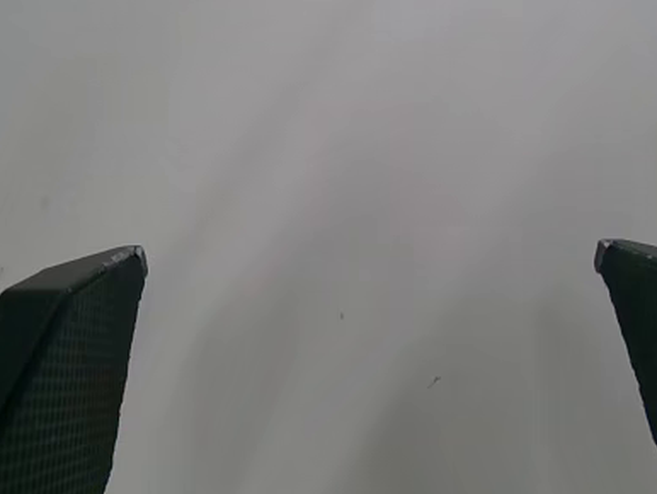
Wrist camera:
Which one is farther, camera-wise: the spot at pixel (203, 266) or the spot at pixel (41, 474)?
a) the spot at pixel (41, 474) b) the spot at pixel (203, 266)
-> b)
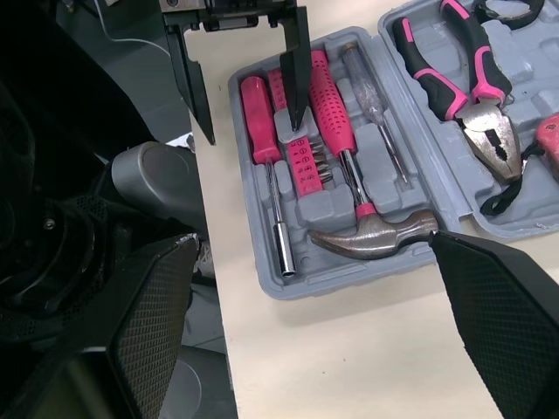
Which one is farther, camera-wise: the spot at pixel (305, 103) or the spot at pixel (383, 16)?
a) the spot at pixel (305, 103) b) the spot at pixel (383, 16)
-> b)
